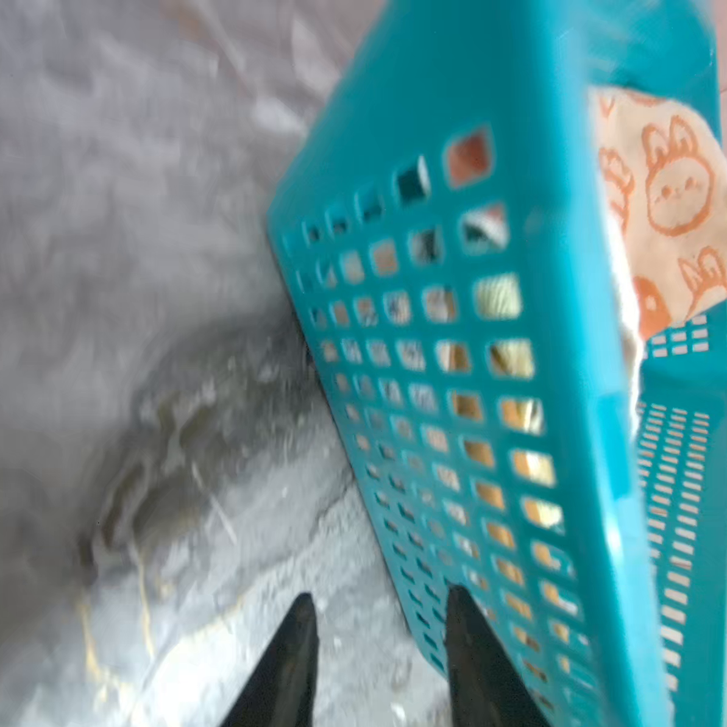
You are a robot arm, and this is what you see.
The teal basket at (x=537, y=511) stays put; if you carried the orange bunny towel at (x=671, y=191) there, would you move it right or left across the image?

left

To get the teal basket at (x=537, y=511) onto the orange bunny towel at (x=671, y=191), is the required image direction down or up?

up

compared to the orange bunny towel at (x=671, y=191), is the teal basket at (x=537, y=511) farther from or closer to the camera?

closer

